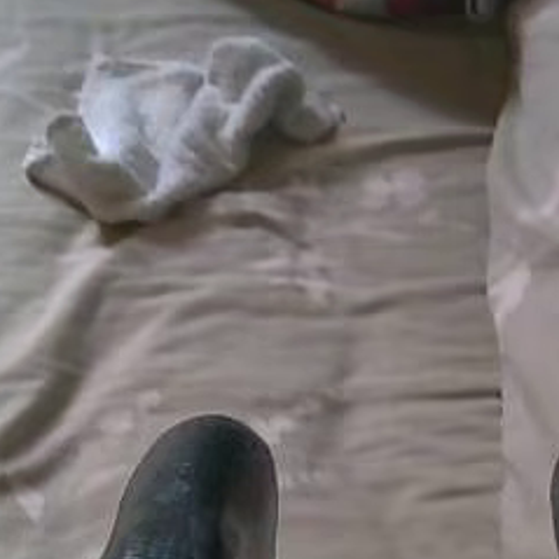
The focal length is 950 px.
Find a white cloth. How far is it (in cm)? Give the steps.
Location: (160, 134)
Opposite edges: (36, 182), (289, 61)
Span in pixels = √((289 − 36)² + (182 − 61)²) = 280 px
True span ≈ 18.0 cm
Depth = focal length × true span ÷ span in pixels = 950 × 18.0 ÷ 280 = 61.1 cm
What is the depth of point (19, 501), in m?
0.441
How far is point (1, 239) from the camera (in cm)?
55.8
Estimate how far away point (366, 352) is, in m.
0.515
